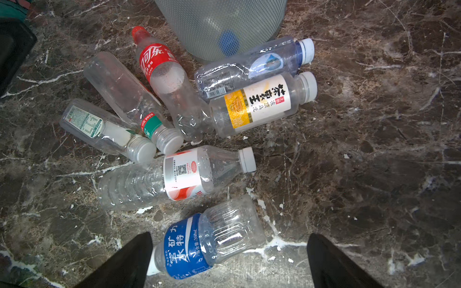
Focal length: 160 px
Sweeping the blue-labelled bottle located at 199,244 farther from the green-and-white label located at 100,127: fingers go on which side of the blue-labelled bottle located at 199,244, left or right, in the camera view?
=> left
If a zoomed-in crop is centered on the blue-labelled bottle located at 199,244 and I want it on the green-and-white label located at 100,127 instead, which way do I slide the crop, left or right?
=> left
